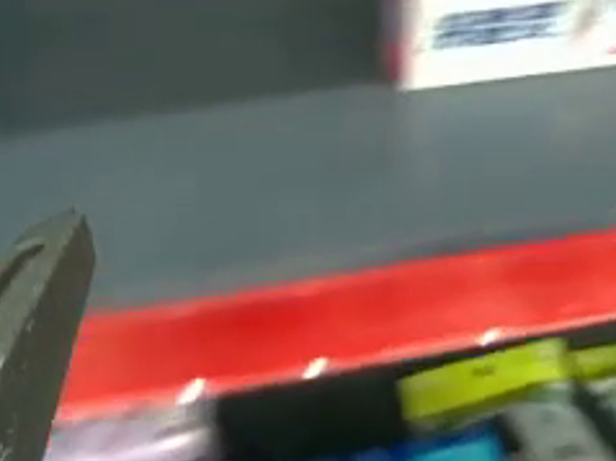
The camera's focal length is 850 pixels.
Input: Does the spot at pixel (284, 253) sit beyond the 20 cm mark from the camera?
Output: yep
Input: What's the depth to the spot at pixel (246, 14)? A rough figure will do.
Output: 52 cm
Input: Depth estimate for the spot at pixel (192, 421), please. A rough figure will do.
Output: 70 cm
